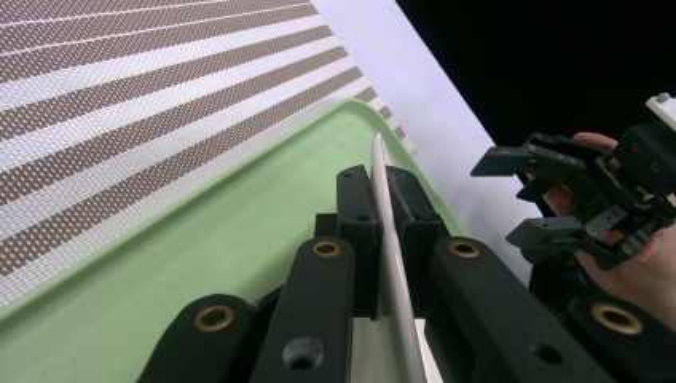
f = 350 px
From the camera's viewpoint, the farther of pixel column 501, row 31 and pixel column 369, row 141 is pixel column 501, row 31.
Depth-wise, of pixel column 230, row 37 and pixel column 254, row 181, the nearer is pixel column 254, row 181.
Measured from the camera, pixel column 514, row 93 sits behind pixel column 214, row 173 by 650 millimeters.
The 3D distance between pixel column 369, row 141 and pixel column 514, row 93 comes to 713 millimeters.
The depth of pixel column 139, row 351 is 133 millimeters.
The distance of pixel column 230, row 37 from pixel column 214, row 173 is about 105 millimeters.
